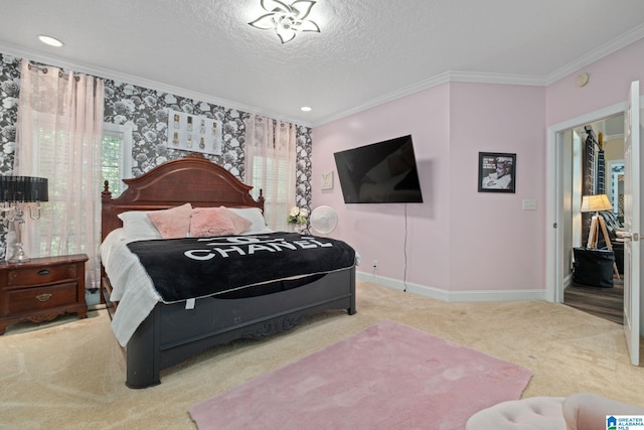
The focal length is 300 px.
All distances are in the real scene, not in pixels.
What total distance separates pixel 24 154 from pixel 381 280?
4.39m

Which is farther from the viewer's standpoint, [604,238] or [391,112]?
[604,238]

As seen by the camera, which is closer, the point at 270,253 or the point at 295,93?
the point at 270,253

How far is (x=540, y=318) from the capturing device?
3.04 meters

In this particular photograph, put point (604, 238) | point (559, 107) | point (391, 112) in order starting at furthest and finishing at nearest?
point (604, 238)
point (391, 112)
point (559, 107)

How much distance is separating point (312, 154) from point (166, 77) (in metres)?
2.64

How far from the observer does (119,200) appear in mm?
3523

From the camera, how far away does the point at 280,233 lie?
371 centimetres

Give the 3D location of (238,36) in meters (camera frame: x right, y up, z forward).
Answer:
(-0.79, 1.68, 2.83)

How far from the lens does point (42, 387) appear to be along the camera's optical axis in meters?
1.80

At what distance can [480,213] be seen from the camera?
368 centimetres

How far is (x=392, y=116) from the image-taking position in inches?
167

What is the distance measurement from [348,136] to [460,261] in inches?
101

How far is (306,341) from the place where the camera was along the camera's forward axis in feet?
8.08

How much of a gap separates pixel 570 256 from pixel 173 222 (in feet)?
18.6

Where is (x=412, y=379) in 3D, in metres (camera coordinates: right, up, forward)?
(0.57, -1.04, 1.90)

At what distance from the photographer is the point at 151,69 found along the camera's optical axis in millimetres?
3514

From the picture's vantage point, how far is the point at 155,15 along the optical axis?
2.54m

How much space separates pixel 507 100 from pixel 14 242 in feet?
18.6

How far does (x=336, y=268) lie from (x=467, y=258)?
1810 millimetres

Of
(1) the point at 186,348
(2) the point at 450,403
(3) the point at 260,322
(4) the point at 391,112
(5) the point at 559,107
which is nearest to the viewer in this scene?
(2) the point at 450,403

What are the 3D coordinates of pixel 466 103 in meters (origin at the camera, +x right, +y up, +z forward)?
(1.76, 1.36, 3.64)

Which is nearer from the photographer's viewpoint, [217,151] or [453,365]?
[453,365]
